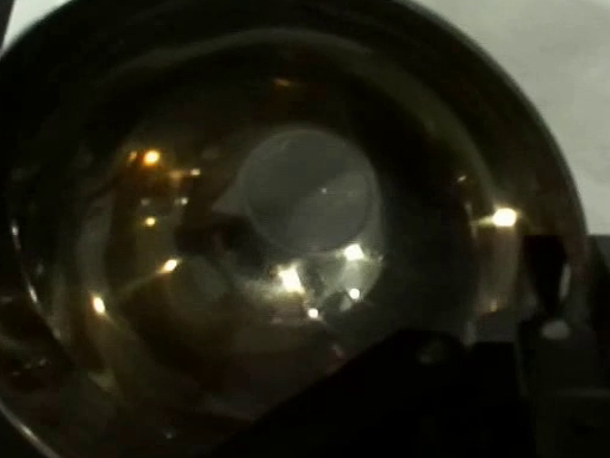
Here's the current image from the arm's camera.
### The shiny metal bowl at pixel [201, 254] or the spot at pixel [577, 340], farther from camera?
The shiny metal bowl at pixel [201, 254].

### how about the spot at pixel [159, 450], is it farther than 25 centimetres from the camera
No.

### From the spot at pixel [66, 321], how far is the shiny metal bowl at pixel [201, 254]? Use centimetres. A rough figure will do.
3 centimetres.

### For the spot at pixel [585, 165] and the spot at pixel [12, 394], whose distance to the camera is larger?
The spot at pixel [585, 165].

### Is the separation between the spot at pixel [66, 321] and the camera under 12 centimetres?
No.

